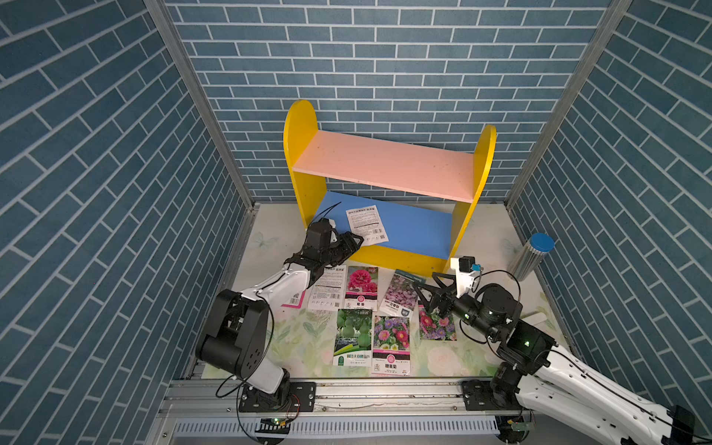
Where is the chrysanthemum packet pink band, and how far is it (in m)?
(391, 337), 0.854 m
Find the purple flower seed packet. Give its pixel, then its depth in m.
(401, 297), 0.936 m
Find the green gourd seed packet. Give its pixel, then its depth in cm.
(353, 346), 83.4 cm
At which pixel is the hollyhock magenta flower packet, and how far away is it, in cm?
(362, 284), 97.5 cm
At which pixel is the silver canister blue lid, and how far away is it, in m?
(530, 256), 0.881 m
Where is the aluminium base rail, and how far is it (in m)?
(425, 412), 0.735 m
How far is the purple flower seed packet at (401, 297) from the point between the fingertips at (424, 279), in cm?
26.0
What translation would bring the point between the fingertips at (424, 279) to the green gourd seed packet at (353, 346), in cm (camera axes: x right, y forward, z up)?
-19.0, 13.1, -23.0
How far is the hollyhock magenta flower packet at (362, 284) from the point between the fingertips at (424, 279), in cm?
32.8
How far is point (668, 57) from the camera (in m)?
0.612
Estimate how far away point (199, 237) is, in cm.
90.6
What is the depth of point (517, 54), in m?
0.812
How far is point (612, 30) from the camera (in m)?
0.744
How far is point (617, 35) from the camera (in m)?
0.741
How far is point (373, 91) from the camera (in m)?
0.892
